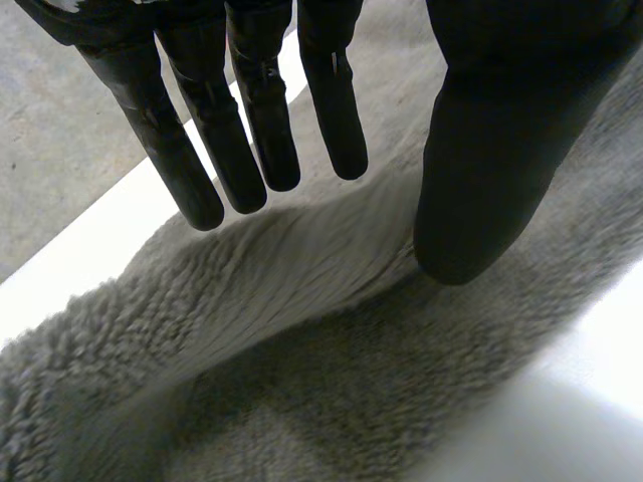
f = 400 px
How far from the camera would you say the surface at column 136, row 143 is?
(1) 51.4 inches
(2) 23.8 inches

(2)

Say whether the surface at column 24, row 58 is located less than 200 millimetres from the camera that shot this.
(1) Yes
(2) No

(2)

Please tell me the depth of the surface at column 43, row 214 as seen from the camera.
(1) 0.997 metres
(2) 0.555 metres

(2)

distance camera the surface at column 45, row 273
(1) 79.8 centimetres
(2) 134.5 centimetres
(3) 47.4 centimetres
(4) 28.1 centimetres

(3)

